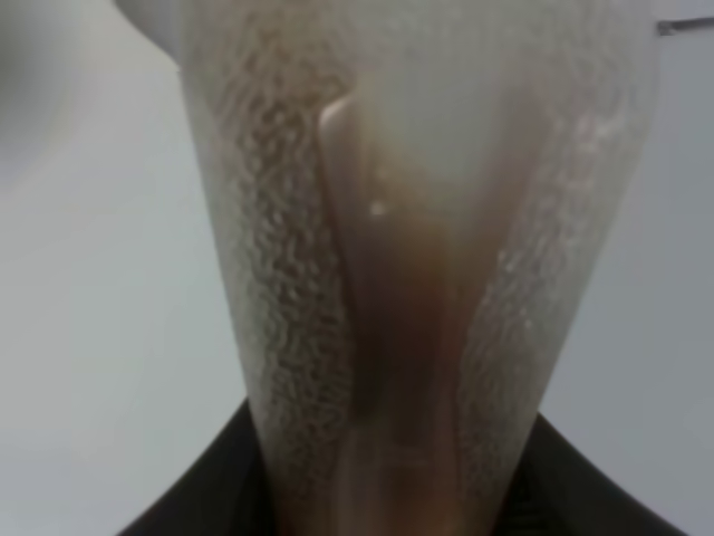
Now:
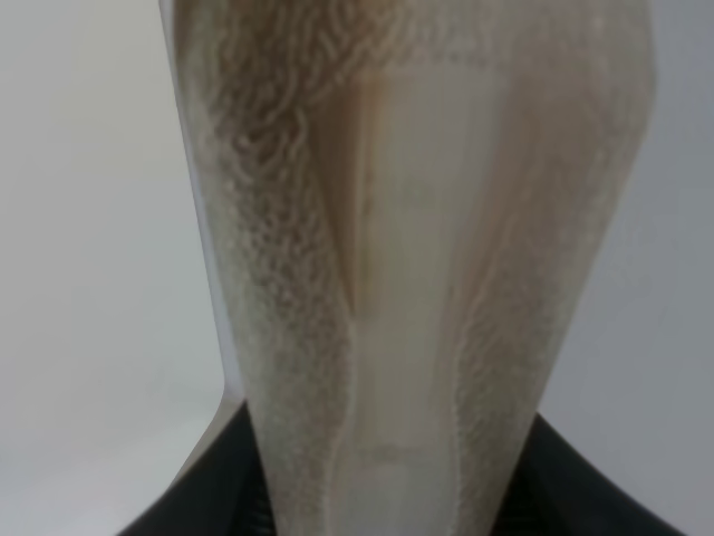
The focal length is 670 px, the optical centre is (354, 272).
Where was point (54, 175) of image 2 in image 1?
[155, 370]
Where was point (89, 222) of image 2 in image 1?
[198, 405]
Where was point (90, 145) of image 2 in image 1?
[185, 335]
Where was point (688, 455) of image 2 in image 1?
out of view
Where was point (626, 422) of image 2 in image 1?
out of view
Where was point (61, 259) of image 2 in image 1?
[178, 445]
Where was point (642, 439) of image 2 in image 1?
out of view
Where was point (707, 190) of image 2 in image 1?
out of view
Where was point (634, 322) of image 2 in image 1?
out of view
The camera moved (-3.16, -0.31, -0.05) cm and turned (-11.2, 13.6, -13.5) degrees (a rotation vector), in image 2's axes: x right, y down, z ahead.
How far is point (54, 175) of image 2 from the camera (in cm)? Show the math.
Same point in image 1: (155, 370)
Lens distortion: small
Corrected for the turn = (155, 370) rotated by (11.2, -13.6, 13.5) degrees = (-37, 168)
Disparity in x = -37 - 54 = -91 px
Pixels from centre = -37 - 354 = -391 px
Depth = (focal length × move right - pixels from centre × move ahead) / disparity = (670 × (-3.16) - (-391) × (-0.05)) / (-91) = (-2117.2 - 19.55) / (-91) = -2136.75 / (-91) = 23.5 cm
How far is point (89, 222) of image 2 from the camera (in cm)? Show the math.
Same point in image 1: (198, 405)
Lens distortion: small
Corrected for the turn = (198, 405) rotated by (11.2, -13.6, 13.5) degrees = (8, 216)
Disparity in x = 8 - 89 = -81 px
Pixels from centre = 8 - 354 = -346 px
Depth = (focal length × move right - pixels from centre × move ahead) / disparity = (670 × (-3.16) - (-346) × (-0.05)) / (-81) = (-2117.2 - 17.3) / (-81) = -2134.5 / (-81) = 26.4 cm
